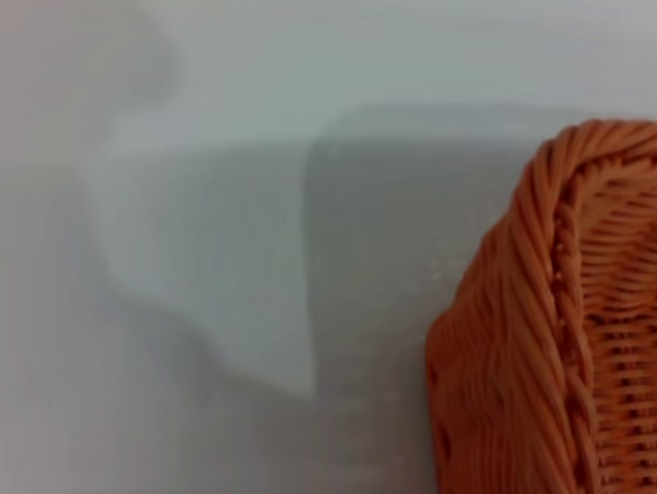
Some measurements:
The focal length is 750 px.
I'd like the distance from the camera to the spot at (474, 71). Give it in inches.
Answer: About 11.6 in.
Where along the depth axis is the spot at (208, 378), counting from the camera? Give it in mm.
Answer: About 237 mm.
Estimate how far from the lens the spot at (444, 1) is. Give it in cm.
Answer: About 29.7 cm.
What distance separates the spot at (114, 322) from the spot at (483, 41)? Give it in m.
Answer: About 0.176 m.
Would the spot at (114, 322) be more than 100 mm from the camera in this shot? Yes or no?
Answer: Yes.
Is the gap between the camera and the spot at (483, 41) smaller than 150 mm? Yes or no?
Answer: No.
